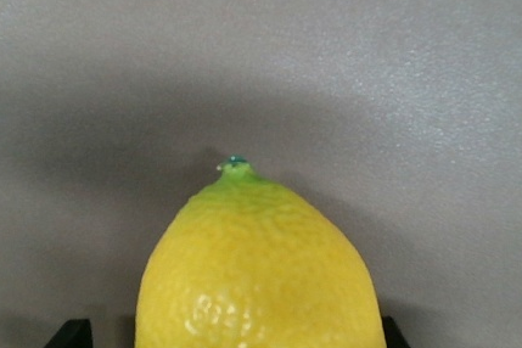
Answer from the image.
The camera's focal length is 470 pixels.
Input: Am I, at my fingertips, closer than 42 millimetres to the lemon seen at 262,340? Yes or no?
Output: No.
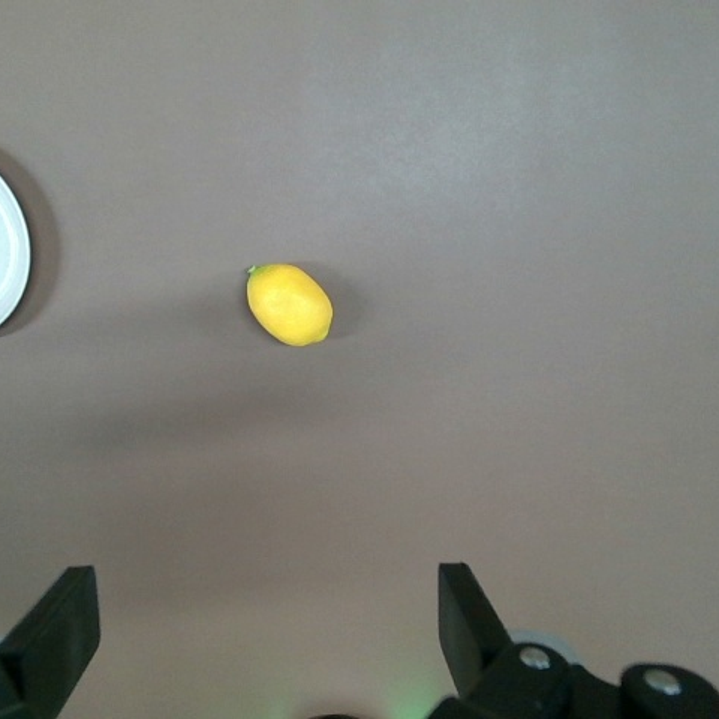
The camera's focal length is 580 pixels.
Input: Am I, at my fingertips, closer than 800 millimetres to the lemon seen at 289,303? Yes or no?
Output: Yes.
